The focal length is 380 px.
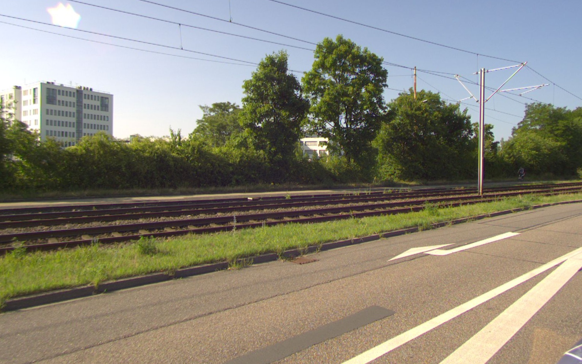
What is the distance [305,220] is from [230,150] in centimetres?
1549

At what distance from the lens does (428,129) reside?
35144mm

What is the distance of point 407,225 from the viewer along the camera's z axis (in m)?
9.72

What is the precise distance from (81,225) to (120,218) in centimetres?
133

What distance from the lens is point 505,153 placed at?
164ft

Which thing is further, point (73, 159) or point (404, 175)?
point (404, 175)

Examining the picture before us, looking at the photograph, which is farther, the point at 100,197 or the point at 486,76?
the point at 486,76

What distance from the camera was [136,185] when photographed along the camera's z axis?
67.5 feet

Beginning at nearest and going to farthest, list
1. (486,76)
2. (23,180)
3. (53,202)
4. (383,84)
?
(53,202) → (23,180) → (486,76) → (383,84)

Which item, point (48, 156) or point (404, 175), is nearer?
point (48, 156)

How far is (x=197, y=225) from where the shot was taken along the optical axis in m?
10.7

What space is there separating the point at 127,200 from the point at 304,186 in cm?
1335

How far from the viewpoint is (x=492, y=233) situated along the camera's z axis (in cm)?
938

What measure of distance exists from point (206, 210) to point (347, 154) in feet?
69.4

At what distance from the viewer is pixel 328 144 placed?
34.2 metres

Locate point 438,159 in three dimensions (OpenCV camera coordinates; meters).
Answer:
(14.59, -2.20, 38.89)

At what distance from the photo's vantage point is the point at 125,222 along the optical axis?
10548mm

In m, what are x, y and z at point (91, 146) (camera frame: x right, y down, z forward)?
(-9.98, -1.71, 18.61)

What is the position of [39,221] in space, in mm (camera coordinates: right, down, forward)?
(-6741, 1017, 9962)

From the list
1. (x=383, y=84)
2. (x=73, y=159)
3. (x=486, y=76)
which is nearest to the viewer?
(x=73, y=159)

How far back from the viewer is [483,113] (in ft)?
77.1

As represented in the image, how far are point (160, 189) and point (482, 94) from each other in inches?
773

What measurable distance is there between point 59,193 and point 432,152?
3299 cm
